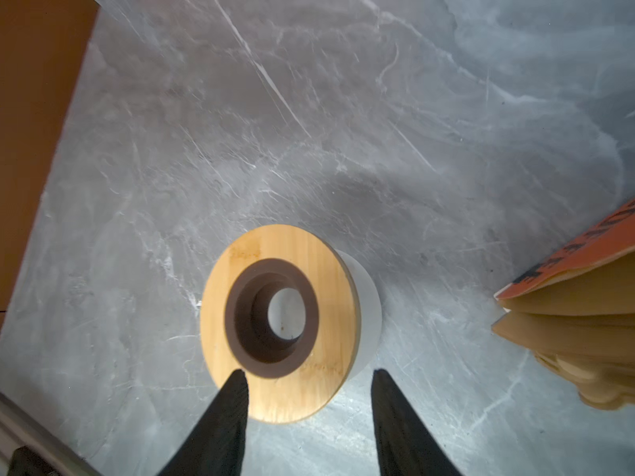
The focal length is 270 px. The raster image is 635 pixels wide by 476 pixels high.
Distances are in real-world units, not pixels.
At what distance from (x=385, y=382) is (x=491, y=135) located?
0.692ft

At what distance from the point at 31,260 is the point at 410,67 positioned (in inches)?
24.39

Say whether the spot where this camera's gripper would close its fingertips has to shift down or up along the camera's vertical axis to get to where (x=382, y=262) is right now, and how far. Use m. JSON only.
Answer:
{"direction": "up", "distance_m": 0.029}

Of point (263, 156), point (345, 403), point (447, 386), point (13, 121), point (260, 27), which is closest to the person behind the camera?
point (447, 386)

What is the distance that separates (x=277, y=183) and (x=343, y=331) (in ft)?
0.605

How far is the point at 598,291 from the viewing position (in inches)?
5.31

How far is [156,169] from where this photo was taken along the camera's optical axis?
1.166ft

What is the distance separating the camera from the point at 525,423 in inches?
7.12

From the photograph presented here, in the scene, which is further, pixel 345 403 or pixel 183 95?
pixel 183 95

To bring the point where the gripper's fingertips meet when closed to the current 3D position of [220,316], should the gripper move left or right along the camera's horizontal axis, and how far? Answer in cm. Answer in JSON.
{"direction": "left", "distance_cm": 5.6}

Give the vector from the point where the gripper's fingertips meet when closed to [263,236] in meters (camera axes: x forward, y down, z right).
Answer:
(0.065, -0.049, -0.030)

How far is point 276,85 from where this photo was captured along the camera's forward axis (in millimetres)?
303

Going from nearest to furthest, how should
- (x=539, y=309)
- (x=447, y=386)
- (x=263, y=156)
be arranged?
1. (x=539, y=309)
2. (x=447, y=386)
3. (x=263, y=156)

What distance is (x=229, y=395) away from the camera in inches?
3.11

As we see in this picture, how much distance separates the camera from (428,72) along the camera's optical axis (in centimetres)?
24.1

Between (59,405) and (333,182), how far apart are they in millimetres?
446

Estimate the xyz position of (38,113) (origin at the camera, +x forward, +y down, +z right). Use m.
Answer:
(0.454, -0.205, -0.491)

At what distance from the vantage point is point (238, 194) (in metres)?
0.297

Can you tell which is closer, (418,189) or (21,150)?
(418,189)

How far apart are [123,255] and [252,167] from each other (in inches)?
8.44

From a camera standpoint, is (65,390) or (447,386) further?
(65,390)

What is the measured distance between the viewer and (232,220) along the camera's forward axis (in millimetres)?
294

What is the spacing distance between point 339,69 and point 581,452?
337mm

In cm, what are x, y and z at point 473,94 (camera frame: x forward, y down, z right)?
(22.4, -11.4, 13.1)

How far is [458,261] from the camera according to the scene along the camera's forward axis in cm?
20.9

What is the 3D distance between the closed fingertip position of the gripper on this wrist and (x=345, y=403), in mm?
152

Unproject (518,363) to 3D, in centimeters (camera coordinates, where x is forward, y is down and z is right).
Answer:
(18.7, 8.0, 13.7)
